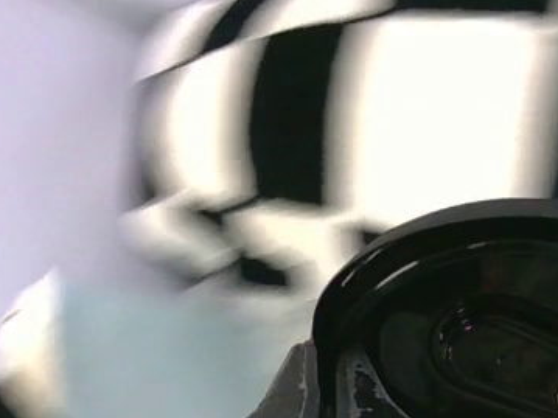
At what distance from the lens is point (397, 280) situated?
0.457 feet

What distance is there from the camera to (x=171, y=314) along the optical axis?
77.1 centimetres

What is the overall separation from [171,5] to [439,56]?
55.4cm

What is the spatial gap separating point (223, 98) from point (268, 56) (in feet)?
0.258

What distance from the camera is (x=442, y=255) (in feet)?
0.449

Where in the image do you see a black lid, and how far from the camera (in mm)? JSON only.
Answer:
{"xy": [533, 337], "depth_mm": 144}

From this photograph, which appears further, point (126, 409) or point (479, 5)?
point (126, 409)

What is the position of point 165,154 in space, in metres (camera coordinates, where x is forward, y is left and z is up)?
(0.775, 0.125, 0.059)

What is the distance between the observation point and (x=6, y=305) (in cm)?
87.5

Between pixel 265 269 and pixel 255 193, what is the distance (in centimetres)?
12.6

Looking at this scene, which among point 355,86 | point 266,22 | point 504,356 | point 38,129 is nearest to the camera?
point 504,356

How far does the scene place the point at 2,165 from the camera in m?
0.870

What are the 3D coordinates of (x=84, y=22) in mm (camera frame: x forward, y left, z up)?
(929, 253, 243)

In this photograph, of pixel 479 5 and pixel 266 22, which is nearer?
pixel 479 5

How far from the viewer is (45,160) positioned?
90.3 cm

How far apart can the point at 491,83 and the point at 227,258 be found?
1.315ft

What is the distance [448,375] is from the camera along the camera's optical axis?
0.482ft

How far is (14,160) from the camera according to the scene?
2.888ft
